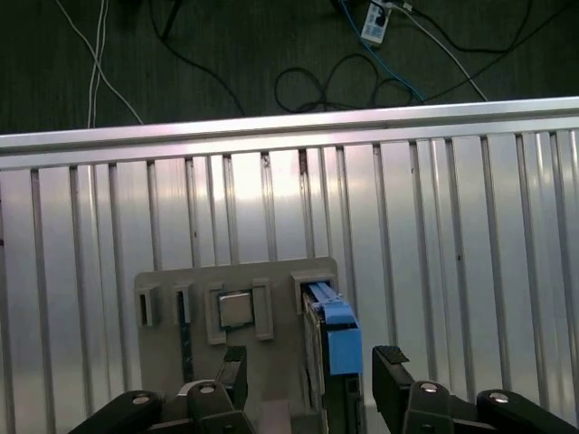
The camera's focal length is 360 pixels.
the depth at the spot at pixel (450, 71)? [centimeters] 126.1
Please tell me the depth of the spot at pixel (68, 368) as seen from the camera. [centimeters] 36.6
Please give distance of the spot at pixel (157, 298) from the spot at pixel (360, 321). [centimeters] 20.9
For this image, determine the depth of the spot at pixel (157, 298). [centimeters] 35.7
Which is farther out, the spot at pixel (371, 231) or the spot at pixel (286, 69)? spot at pixel (286, 69)
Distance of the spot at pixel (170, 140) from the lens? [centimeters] 38.4
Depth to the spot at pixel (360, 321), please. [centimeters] 37.9
